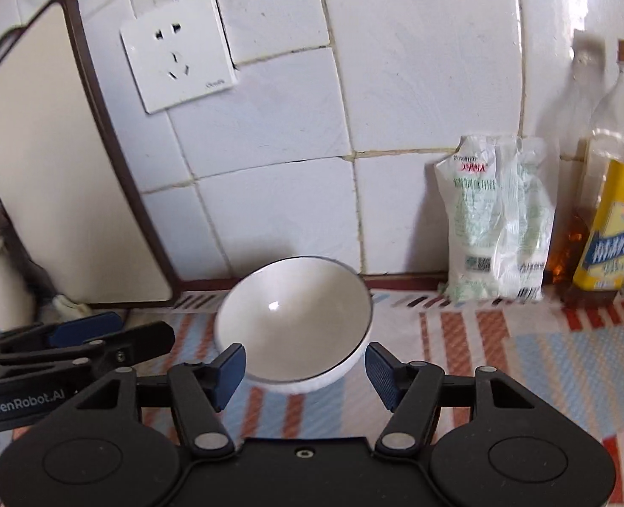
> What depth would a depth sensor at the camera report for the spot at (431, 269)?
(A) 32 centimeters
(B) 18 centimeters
A
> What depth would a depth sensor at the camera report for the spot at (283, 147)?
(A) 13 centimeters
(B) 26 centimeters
B
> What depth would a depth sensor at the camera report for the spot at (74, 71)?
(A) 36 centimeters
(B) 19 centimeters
B
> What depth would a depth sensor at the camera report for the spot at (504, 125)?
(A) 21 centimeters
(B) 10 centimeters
A
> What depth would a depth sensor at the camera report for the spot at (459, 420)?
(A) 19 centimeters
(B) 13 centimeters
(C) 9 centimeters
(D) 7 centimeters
A
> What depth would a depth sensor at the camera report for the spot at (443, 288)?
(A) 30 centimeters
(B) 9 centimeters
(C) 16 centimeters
A
